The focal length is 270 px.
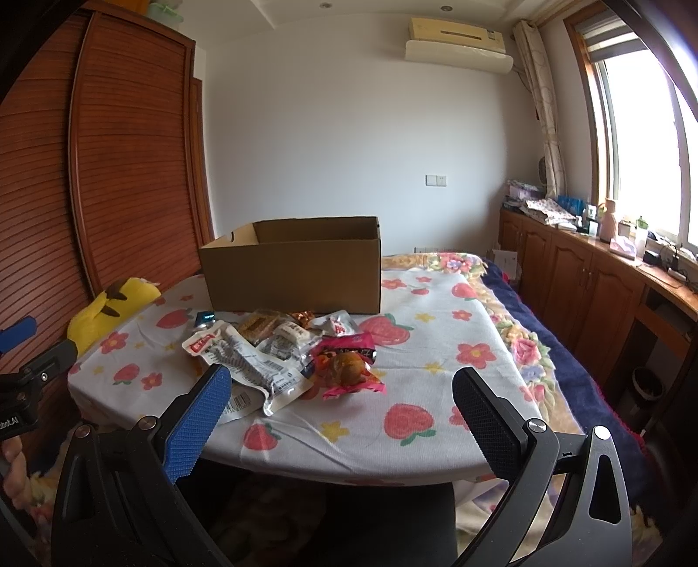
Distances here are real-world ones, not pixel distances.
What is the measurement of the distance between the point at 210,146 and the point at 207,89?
0.58 meters

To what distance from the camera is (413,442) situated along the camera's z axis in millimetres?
206

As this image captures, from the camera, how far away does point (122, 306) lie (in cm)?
59.5

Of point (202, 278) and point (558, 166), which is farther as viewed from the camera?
point (558, 166)

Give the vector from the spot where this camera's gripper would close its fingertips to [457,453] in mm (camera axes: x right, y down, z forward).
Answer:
(100, 107, 58)

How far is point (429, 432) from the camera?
0.703ft

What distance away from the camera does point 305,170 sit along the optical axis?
6.491ft

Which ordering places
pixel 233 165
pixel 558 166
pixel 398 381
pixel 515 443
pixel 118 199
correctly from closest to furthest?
pixel 515 443, pixel 398 381, pixel 118 199, pixel 558 166, pixel 233 165

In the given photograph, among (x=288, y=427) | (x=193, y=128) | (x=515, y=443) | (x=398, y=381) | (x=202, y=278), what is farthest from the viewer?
(x=193, y=128)

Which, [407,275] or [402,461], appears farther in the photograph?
[407,275]

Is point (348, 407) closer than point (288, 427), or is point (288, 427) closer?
point (288, 427)

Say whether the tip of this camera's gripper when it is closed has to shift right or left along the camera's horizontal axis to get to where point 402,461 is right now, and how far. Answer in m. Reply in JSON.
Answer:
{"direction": "right", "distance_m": 0.050}

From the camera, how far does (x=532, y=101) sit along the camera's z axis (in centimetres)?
144.2

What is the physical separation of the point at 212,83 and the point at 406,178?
6.330 ft

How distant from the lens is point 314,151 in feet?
6.25

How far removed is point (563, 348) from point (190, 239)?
1.62 meters

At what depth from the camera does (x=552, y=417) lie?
0.42 metres

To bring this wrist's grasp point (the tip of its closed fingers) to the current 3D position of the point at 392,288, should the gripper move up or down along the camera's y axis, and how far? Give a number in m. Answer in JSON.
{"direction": "up", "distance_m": 0.037}

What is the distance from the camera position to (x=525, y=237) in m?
1.56

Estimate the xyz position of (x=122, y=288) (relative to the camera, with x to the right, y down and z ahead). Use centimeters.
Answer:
(-67.5, -0.2, 62.3)

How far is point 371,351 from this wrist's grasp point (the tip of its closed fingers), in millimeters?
183

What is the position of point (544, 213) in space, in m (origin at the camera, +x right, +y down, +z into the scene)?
(1.274, -0.479, 1.290)

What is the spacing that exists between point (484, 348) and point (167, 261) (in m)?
1.19

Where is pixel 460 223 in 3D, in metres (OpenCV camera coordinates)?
(0.968, -0.539, 2.017)

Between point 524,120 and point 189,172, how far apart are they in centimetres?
248.5

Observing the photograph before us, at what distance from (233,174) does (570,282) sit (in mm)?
2565

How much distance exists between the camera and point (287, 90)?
1.69 meters
